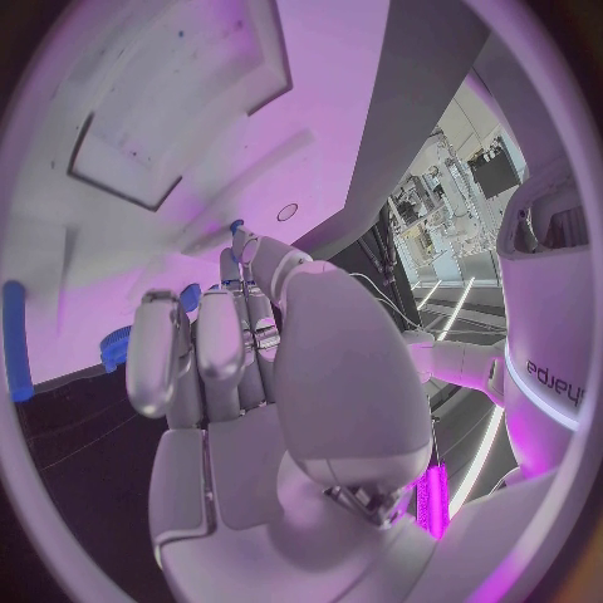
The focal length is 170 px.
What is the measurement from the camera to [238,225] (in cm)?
11.7

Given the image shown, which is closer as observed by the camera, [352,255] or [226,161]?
[226,161]

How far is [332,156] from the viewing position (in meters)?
0.115

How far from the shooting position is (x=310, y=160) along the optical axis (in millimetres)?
107

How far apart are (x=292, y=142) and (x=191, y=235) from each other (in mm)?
81

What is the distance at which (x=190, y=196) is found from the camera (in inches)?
2.93

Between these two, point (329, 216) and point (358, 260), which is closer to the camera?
point (329, 216)

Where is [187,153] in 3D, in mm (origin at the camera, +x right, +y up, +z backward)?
(-39, 42, -45)

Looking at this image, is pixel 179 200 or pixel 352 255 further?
pixel 352 255

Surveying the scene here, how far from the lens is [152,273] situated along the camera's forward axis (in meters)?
0.101

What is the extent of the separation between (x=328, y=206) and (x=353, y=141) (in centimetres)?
9.3

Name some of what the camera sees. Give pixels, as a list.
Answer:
- gear [116, 347]
- board [150, 89]
- blue peg [13, 339]

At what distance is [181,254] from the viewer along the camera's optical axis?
109 mm

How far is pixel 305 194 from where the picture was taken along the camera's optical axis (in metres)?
0.145

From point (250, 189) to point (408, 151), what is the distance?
230mm

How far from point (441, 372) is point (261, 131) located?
52.9 centimetres

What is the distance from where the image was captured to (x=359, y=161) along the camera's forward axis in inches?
5.63

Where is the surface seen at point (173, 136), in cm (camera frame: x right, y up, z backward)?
(-3.8, 4.1, -3.5)
